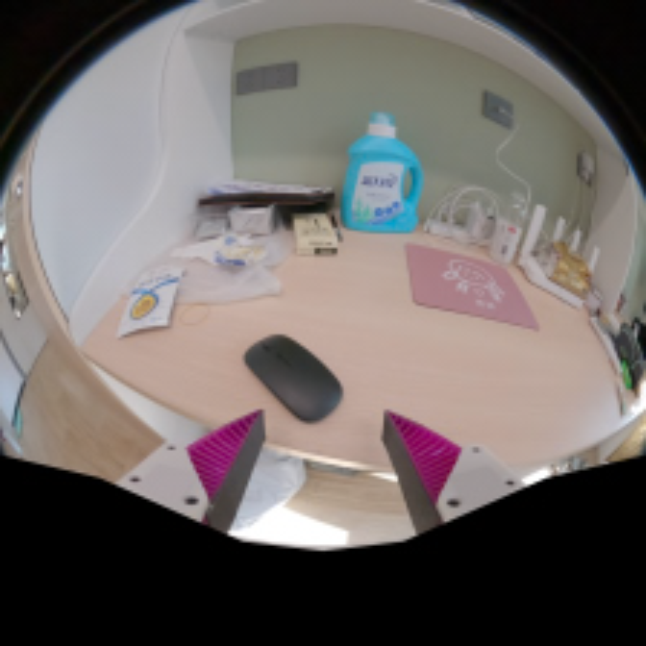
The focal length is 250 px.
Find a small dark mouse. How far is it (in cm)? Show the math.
Position in the image: (289, 370)
Endpoints: (276, 394), (312, 357)
Size in the image = sqrt((312 - 276)^2 + (394 - 357)^2) = 52 px
Actual size: about 5.0 cm
Depth = focal length * actual size / size in the image = 250 * 5.0 / 52 = 24.0 cm
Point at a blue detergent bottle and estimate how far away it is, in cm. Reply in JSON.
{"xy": [373, 191], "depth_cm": 46.2}
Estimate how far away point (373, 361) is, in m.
0.274
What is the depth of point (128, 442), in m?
0.812
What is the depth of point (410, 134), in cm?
45.2
